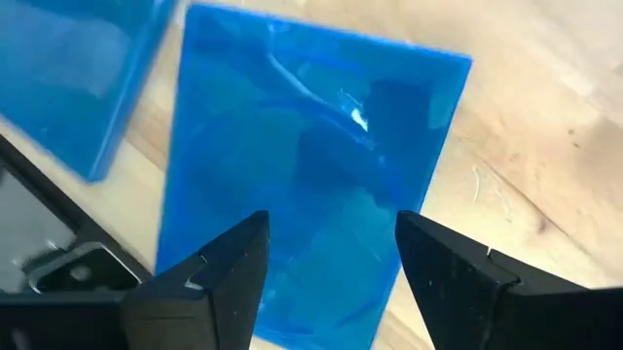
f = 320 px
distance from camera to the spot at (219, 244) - 8 cm
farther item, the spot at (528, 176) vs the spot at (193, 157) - the spot at (193, 157)
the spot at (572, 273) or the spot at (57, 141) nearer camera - the spot at (572, 273)
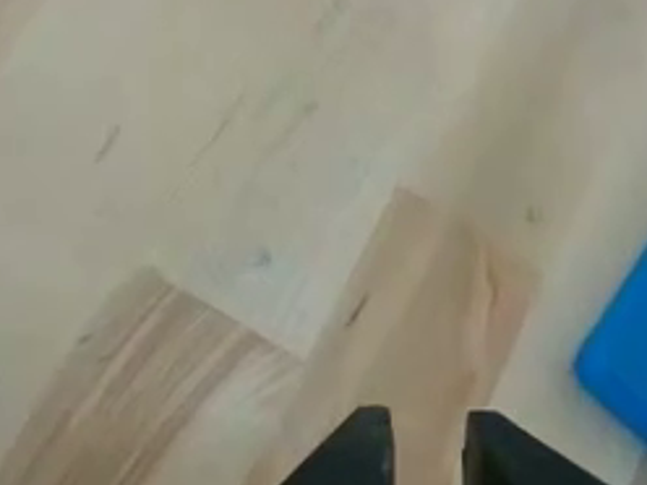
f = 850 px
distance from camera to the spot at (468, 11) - 23 cm
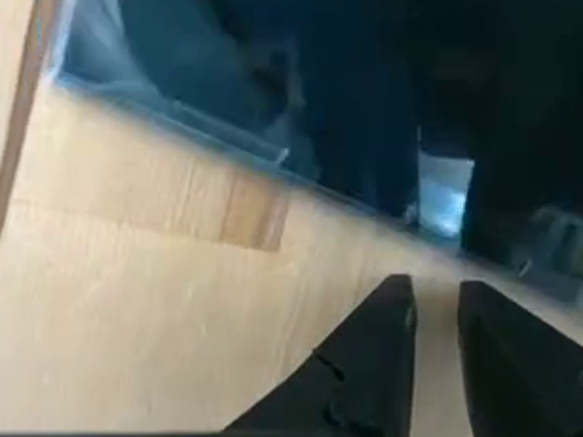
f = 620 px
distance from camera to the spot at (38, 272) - 11 cm
